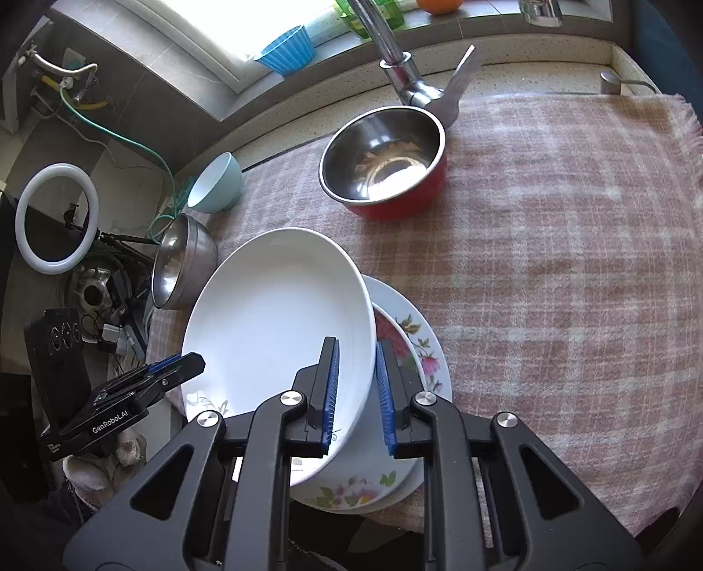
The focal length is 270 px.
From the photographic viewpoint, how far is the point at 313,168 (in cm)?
33.0

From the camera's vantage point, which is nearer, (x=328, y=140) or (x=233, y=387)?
(x=233, y=387)

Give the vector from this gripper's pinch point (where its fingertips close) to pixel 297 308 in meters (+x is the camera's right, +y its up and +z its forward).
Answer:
(-0.039, 0.016, 0.050)

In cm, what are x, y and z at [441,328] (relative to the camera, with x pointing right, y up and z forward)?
(6.7, -3.8, 19.5)

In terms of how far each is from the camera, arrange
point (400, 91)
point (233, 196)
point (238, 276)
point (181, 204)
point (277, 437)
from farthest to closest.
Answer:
point (181, 204), point (233, 196), point (400, 91), point (238, 276), point (277, 437)

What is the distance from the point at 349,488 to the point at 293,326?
12.6cm

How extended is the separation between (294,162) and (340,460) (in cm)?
36.4

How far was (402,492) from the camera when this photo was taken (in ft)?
0.46

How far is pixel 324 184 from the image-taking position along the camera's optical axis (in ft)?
0.71

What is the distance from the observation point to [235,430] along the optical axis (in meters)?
0.07

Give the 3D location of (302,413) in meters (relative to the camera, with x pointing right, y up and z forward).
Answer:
(-0.016, -0.042, 0.075)

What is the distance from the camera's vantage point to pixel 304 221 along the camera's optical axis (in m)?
0.30

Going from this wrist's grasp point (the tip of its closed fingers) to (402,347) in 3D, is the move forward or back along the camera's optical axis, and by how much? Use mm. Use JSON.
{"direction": "forward", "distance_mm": 33}

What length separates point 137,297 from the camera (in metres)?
0.49

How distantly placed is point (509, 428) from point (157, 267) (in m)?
0.49

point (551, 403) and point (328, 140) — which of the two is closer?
point (551, 403)

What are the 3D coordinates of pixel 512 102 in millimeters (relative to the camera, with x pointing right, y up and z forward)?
(174, 193, 211)

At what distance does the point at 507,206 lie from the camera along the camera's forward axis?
19.1 centimetres

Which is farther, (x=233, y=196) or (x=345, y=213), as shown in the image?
(x=233, y=196)

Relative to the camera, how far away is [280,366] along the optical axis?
18.0 centimetres

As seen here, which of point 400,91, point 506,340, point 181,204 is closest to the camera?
point 506,340

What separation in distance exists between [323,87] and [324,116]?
0.06 metres

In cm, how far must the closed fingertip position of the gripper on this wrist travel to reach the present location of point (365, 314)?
2.0

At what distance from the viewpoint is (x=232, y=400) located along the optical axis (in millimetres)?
183

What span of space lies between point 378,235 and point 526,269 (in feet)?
0.43

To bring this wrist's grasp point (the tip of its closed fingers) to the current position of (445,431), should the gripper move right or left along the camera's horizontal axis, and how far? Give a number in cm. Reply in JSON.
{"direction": "right", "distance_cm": 2.4}

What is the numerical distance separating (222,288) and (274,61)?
1.370 feet
